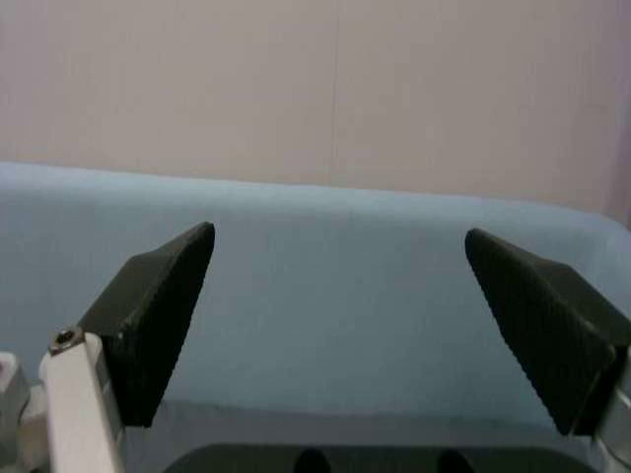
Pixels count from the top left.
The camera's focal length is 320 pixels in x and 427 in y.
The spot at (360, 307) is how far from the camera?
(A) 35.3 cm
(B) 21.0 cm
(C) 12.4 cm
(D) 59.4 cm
A

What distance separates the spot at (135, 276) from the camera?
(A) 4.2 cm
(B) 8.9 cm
B

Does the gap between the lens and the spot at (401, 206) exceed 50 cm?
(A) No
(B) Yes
A

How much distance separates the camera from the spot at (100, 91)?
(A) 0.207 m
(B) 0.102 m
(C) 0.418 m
C

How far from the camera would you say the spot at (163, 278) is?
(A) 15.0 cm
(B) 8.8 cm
B

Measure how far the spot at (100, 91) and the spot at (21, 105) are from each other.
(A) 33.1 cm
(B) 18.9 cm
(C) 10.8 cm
C

